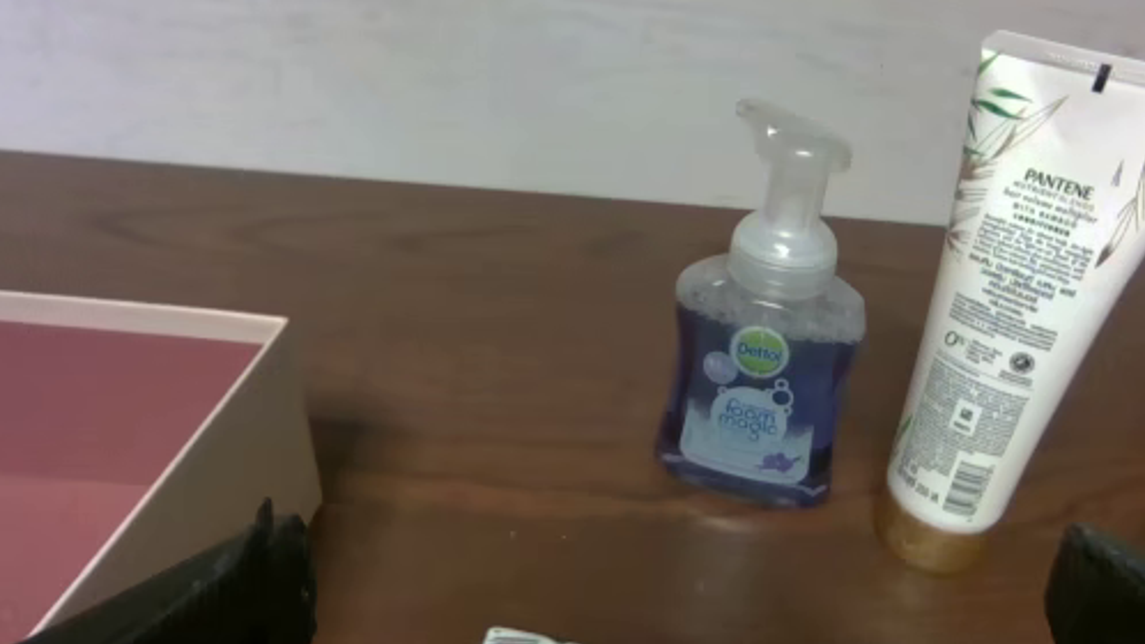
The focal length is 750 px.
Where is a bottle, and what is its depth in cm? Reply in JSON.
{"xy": [769, 313], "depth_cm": 28.7}
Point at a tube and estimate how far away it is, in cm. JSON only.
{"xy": [1095, 125], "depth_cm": 23.1}
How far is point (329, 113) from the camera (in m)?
0.567
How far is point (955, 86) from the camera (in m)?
0.571
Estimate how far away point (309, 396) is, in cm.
37.0
